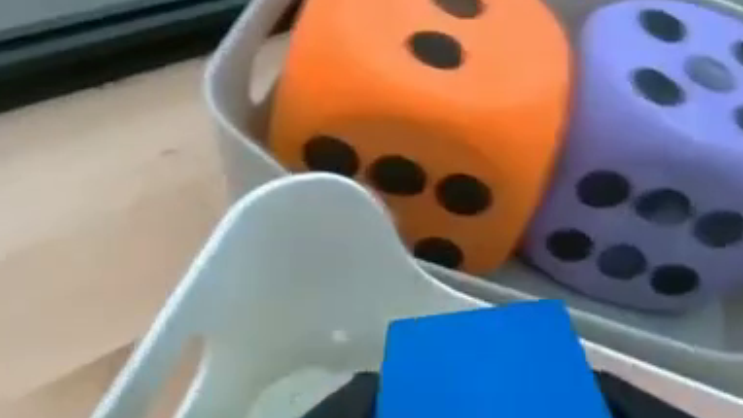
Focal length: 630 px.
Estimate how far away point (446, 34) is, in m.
0.174
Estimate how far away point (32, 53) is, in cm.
22.6
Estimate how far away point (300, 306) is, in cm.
17.0
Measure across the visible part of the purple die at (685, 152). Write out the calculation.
Actual size ≈ 10.2 cm
Edges: (643, 307), (723, 17)
Size in the image = sqrt((723 - 643)^2 + (307 - 17)^2) = 301 px
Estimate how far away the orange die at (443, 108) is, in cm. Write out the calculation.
Actual size ≈ 7.6 cm
Edges: (287, 48), (554, 151)
Size in the image = sqrt((554 - 287)^2 + (151 - 48)^2) = 286 px
Distance from the camera = focal length * actual size / size in the image = 630 * 7.6 / 286 = 16.7 cm
